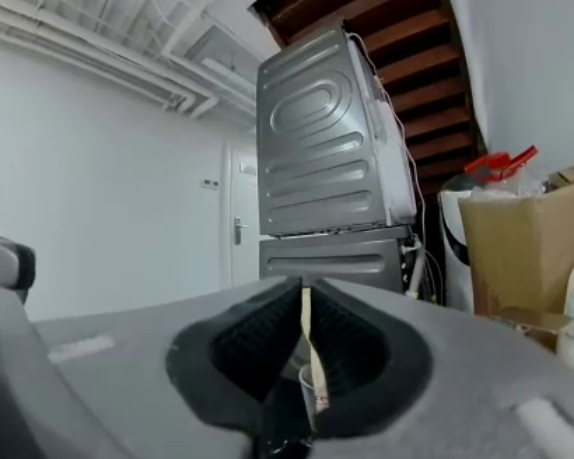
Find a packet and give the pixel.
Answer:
(312, 350)

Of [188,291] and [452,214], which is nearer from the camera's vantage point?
[452,214]

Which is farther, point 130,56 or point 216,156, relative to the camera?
point 216,156

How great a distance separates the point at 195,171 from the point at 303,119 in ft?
6.009

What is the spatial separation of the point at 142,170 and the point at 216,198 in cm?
84.5

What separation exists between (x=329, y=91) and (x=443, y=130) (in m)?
1.684

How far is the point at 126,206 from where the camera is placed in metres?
1.685

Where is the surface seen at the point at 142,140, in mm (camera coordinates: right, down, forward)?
(-1432, -780, 1733)

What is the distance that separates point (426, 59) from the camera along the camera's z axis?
104.8 centimetres

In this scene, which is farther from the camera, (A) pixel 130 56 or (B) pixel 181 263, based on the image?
(B) pixel 181 263

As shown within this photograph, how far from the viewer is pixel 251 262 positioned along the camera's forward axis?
8.767 ft

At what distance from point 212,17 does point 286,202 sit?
149.2cm

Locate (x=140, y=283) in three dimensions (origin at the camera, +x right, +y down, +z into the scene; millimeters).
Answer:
(-1307, 540, 1786)

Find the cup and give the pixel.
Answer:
[304, 386]

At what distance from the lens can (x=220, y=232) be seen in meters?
2.395

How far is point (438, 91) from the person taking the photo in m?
1.226

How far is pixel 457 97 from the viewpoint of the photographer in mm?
1211

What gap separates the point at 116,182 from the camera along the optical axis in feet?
5.280

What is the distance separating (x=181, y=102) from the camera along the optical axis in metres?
1.852
